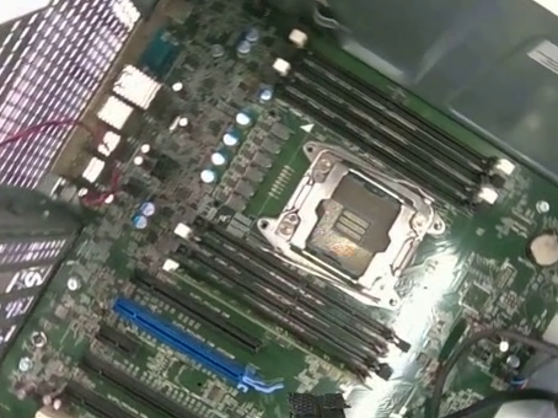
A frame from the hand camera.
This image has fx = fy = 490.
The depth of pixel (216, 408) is 301mm.
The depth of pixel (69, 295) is 304mm.
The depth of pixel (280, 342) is 302mm.
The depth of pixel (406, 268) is 302mm.
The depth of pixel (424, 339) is 302mm.
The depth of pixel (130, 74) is 280mm.
